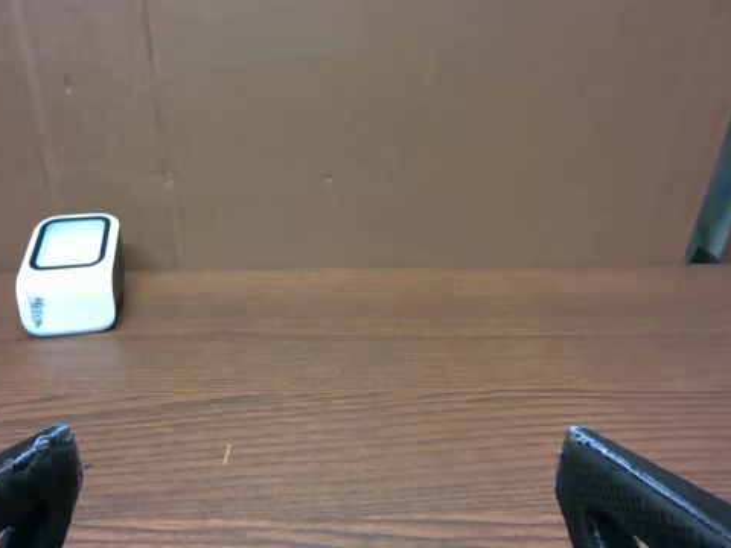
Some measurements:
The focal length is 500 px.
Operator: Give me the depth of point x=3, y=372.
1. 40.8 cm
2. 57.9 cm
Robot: 1
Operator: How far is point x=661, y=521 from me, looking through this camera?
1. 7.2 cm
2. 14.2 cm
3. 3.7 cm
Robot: 1
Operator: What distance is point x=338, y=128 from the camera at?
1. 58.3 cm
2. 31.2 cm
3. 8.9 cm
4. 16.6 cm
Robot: 1
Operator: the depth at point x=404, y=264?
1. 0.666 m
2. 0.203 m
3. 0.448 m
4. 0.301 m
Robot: 1
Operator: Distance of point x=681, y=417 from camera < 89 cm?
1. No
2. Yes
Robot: 2
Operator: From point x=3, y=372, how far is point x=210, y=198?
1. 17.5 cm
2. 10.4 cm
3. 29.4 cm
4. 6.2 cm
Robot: 3
